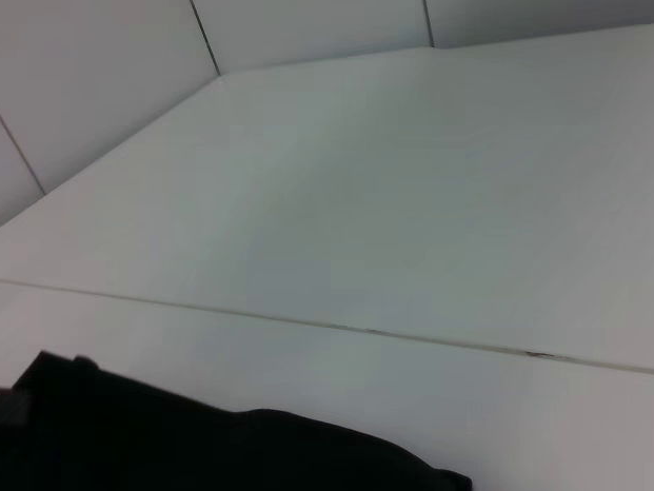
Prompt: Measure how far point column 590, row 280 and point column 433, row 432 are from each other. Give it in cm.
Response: ~15.8 cm.

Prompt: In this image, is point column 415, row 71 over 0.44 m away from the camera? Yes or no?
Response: Yes.

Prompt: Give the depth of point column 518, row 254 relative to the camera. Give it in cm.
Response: ~47.1 cm.

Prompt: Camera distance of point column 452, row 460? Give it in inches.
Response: ~13.2 in.

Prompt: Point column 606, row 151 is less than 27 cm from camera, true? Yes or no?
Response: No.

